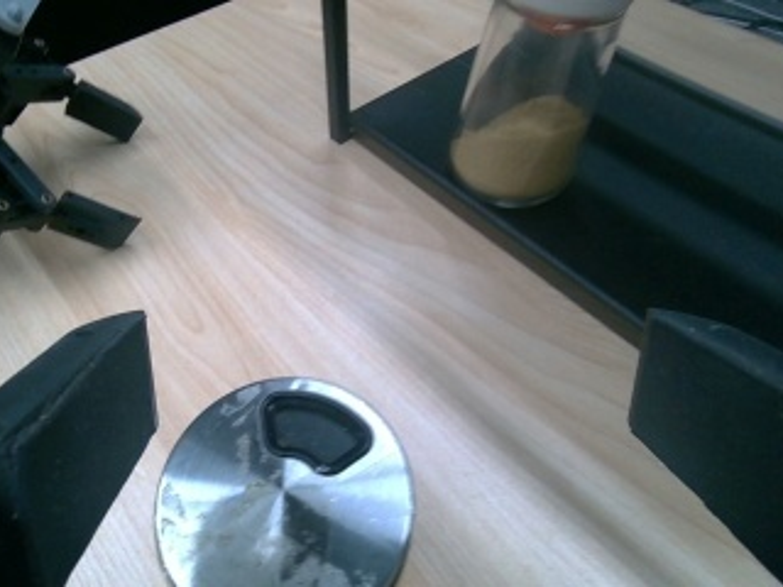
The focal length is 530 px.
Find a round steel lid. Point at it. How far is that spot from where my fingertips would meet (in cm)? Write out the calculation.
Where the fingertips would meet: at (381, 325), depth ≈ 11.2 cm
Round steel lid: at (282, 485), depth ≈ 10.4 cm
Ahead = object depth - fingertip depth = 10.4 - 11.2 = -0.8 cm
Right of the fingertips ≈ -2.0 cm
Down from the fingertips ≈ 3.1 cm
Distance = √(ahead² + right² + down²) = √((-0.8)² + (-2.0)² + 3.1²) = 3.8 cm
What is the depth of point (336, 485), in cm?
10.4
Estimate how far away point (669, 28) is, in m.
0.410
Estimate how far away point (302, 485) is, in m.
0.104
